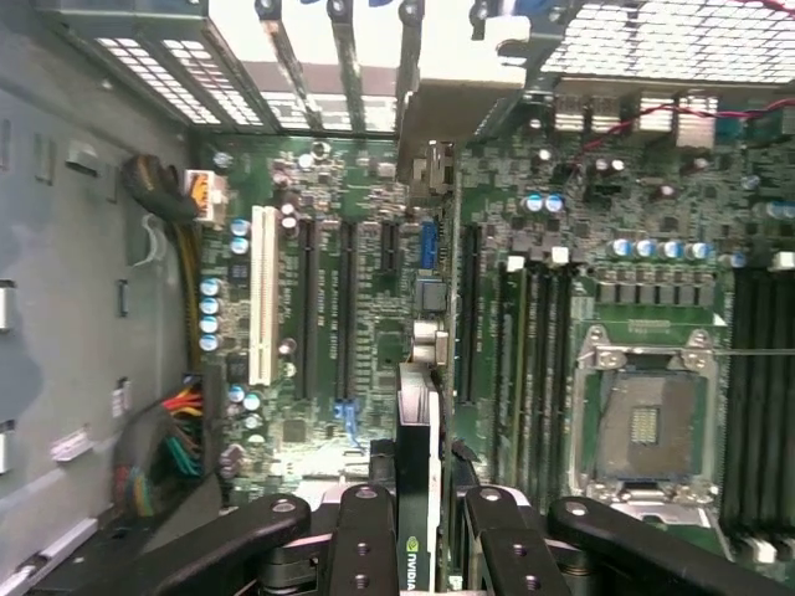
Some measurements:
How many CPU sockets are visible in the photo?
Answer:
One CPU socket is visible.
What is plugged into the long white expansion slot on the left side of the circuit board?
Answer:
Nothing is plugged into the long white slot; it is empty.
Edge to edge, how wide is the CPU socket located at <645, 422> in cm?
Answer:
About 7.8 cm.
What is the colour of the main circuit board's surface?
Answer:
Green
